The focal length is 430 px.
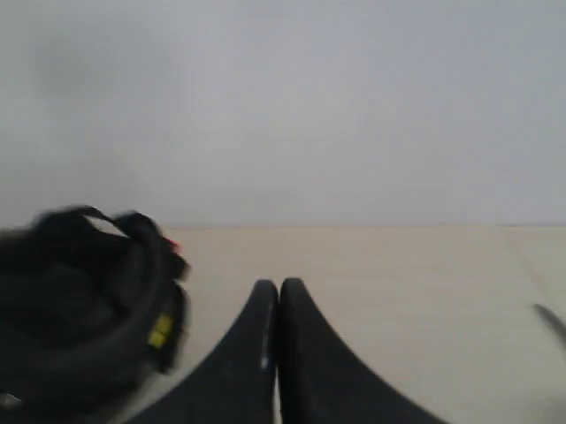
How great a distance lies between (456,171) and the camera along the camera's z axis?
60.0 cm

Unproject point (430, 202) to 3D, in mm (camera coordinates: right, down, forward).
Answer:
(213, 13, 630)

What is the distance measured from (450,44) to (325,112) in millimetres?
159

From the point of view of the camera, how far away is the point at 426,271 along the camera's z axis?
58.1 cm

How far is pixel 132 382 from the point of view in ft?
1.040

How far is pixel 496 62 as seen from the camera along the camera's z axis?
0.513 meters

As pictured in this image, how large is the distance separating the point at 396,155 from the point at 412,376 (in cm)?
27.4

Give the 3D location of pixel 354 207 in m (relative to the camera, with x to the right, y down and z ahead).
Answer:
(0.104, 0.019, 0.630)

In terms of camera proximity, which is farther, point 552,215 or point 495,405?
point 552,215

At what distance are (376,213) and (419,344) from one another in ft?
0.683

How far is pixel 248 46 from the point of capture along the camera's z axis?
0.489 meters

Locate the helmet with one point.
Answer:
(80, 309)

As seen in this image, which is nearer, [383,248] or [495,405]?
[495,405]

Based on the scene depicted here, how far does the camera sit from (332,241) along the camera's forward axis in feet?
2.070

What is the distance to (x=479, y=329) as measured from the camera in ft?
1.644

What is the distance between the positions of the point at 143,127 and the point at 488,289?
1.571 ft

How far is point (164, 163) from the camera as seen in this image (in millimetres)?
574
